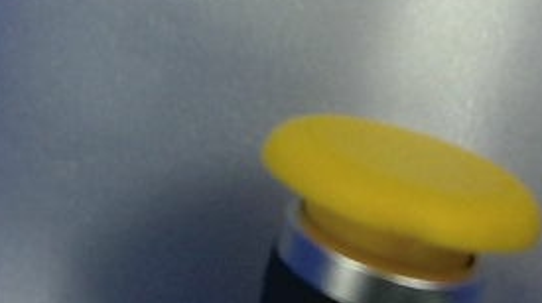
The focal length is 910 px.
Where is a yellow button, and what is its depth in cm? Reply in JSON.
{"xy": [408, 203], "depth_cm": 12.9}
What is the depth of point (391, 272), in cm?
12.3
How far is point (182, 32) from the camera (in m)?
0.165
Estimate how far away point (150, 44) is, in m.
0.166
